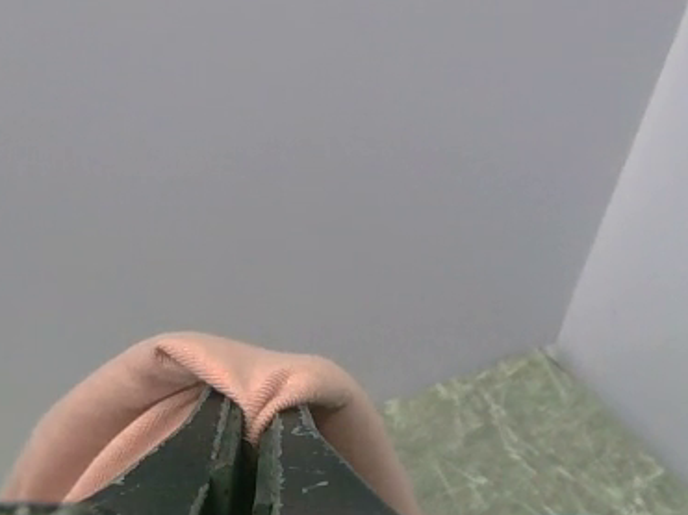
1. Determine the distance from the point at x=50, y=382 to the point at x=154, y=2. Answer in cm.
Roughly 33.2 cm.
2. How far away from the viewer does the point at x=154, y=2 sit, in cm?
Roughly 48.1 cm.
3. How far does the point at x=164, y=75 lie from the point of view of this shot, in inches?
Roughly 20.2 in.
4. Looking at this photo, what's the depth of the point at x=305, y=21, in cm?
Roughly 54.4 cm.
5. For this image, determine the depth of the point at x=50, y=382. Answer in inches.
Roughly 24.0 in.
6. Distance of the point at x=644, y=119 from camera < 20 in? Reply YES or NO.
NO.
